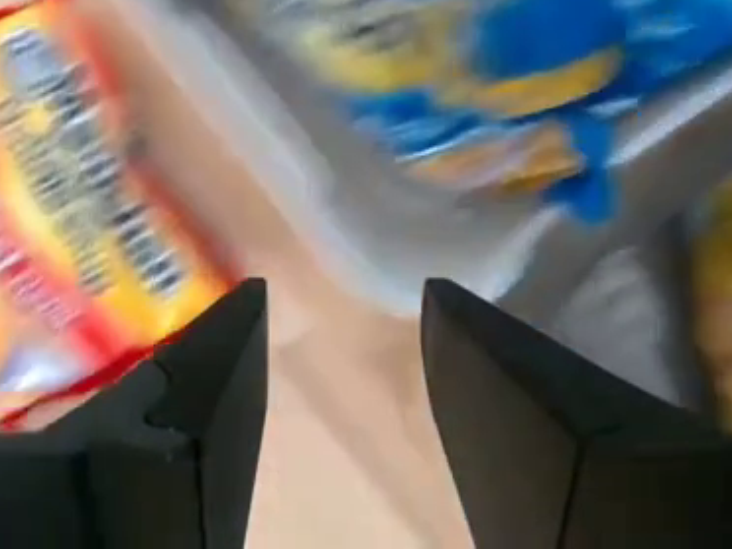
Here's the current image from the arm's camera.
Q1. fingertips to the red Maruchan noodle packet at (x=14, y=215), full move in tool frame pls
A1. Left 0.098 m / down 0.022 m / forward 0.097 m.

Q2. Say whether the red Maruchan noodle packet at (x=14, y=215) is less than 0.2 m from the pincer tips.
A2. Yes.

